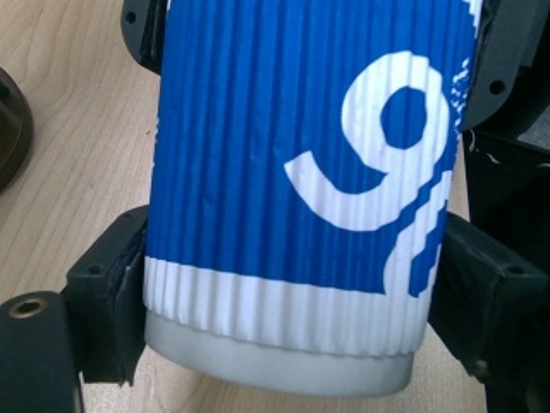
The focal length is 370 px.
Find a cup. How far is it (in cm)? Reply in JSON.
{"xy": [313, 88], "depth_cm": 5.6}
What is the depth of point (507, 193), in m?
0.287
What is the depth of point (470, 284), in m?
0.071
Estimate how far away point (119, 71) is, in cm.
21.3
